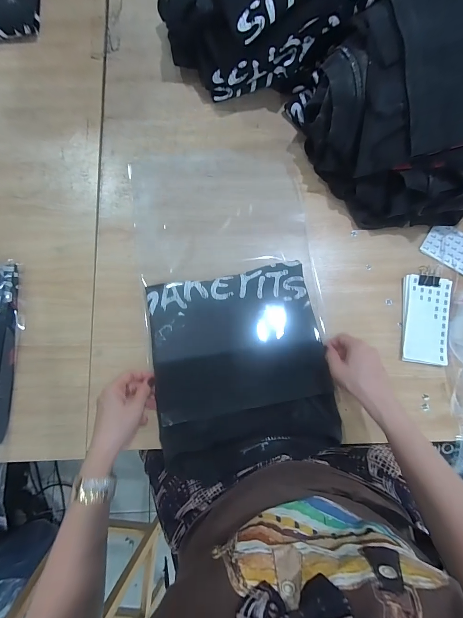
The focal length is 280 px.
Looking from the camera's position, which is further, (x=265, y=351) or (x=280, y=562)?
(x=265, y=351)

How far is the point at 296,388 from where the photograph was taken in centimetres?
42.5

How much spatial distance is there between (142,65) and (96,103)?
11.8 centimetres

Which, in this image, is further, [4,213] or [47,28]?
[47,28]

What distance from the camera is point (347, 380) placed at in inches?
14.70

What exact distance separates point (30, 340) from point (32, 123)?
0.404 meters

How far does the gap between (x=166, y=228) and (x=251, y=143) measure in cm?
22.5

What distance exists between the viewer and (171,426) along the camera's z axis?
1.378 feet

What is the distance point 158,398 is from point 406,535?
0.382 metres

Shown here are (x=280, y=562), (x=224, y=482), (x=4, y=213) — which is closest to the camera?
(x=280, y=562)

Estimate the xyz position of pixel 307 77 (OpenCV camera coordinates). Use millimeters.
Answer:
(136, -413, 497)

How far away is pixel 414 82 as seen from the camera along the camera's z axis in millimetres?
370

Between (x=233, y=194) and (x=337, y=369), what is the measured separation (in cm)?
34.8

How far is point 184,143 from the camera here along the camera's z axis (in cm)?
52.2

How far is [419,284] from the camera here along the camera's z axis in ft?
1.519

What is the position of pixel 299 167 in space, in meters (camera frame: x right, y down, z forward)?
(0.125, -0.261, 0.514)

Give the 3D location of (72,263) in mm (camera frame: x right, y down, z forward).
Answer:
(-275, -78, 482)

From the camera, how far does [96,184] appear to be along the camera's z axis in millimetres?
513

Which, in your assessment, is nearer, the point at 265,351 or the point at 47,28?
the point at 265,351

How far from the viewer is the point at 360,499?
362mm

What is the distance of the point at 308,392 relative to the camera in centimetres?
42.7

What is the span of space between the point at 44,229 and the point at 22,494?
3.848ft

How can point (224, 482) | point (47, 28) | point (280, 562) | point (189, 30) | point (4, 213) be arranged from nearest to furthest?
point (280, 562) < point (224, 482) < point (189, 30) < point (4, 213) < point (47, 28)
